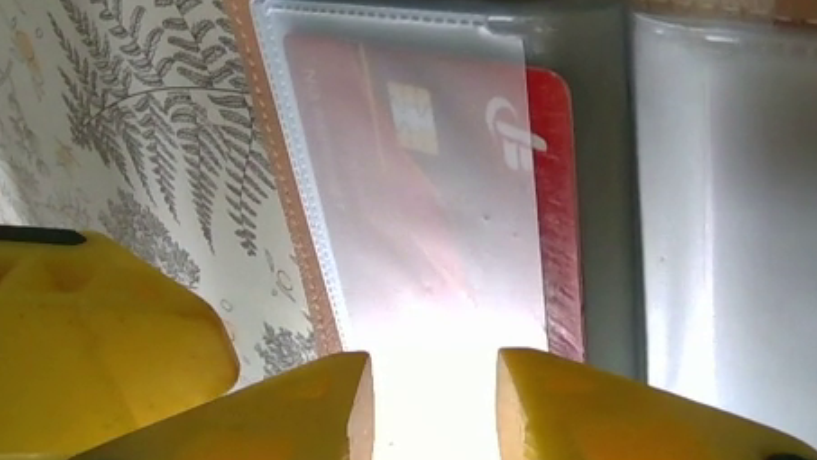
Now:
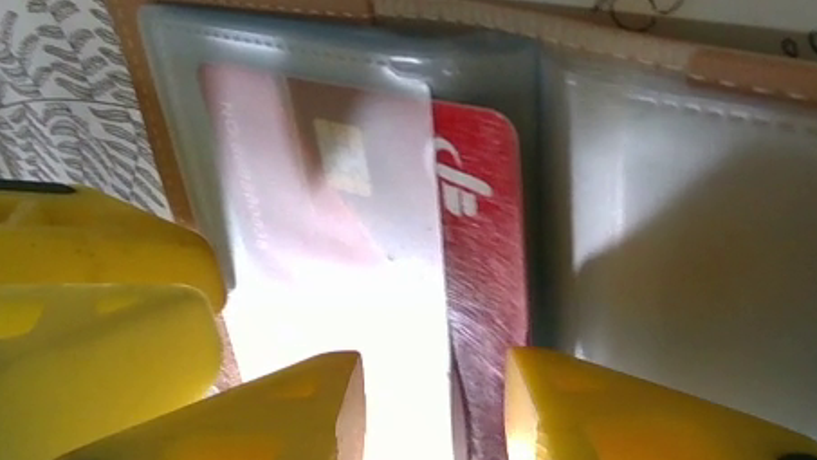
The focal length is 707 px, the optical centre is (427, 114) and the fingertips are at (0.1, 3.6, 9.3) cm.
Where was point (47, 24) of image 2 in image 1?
[172, 17]
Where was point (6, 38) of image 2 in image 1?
[134, 32]
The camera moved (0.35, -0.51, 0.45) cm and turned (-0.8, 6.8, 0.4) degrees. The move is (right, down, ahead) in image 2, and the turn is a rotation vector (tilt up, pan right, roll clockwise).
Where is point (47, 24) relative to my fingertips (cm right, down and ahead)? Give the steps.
In image 1: (172, 17)
Lens distortion: small, but the shift is too small to rely on once the turn is undone
Depth ≈ 15.5 cm
Right of the camera = (x − centre x) × depth / focal length = (47 − 427) × 15.5 / 707 = -8.3 cm
Down from the camera = (y − centre y) × depth / focal length = (24 − 114) × 15.5 / 707 = -2.0 cm
From the fingertips = (right, down, depth) − fingertips = (-8.3, -2.0, 15.5) − (0.1, 3.6, 9.3) = (-8.4, -5.6, 6.2) cm
Is that point where the fingertips would close? no
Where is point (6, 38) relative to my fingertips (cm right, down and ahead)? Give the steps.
In image 1: (134, 32)
Lens distortion: small, but the shift is too small to rely on once the turn is undone
Depth ≈ 17.0 cm
Right of the camera ≈ -10.3 cm
Down from the camera ≈ -1.9 cm
From the fingertips = (right, down, depth) − fingertips = (-10.3, -1.9, 17.0) − (0.1, 3.6, 9.3) = (-10.4, -5.5, 7.7) cm
Is that point where the fingertips would close? no
